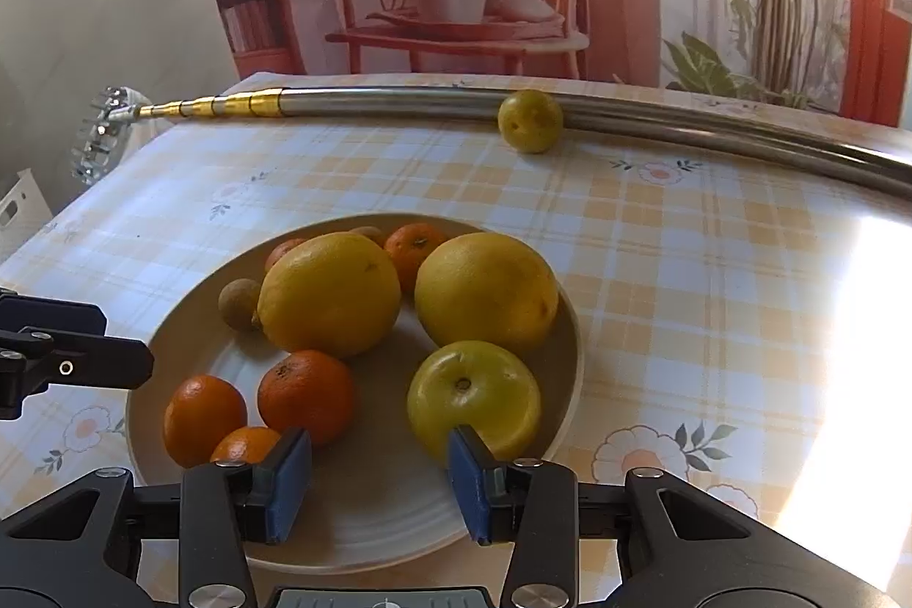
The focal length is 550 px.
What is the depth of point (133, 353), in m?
0.191
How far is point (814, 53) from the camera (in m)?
0.502
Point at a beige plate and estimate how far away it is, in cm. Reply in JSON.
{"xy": [375, 522], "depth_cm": 19.0}
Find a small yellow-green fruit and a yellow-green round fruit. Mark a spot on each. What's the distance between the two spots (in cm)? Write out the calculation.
Small yellow-green fruit: pixel (530, 120), depth ~ 35.6 cm
Yellow-green round fruit: pixel (473, 399), depth ~ 17.8 cm
Gap in the image plane ~ 17.6 cm
Depth gap = 35.6 - 17.8 = 17.8 cm
Distance = sqrt(gap in the image plane**2 + depth gap**2) = sqrt(17.6**2 + 17.8**2) = 25.0 cm
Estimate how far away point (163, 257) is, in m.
0.368
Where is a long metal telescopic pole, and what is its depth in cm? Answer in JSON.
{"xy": [405, 100], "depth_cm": 44.8}
